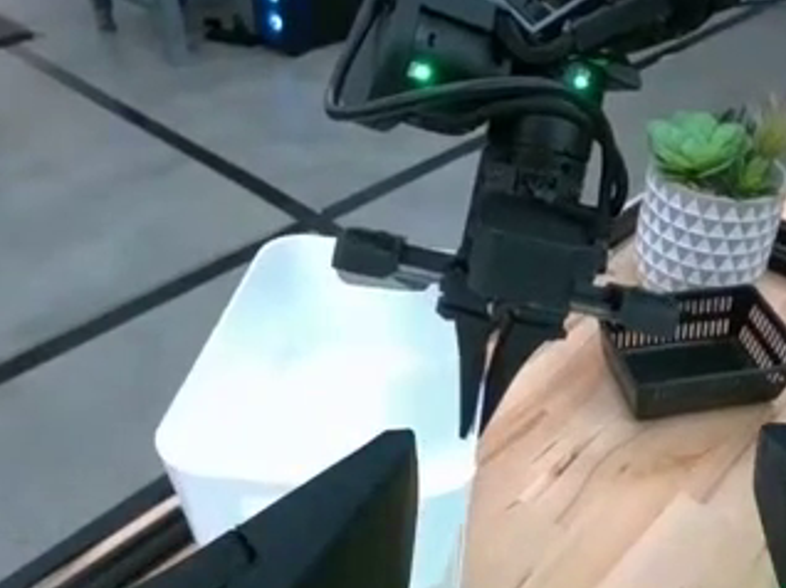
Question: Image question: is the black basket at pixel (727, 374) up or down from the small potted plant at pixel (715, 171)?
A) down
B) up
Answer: A

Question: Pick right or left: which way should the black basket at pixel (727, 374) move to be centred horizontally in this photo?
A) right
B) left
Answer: B

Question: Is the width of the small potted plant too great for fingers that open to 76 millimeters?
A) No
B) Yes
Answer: B

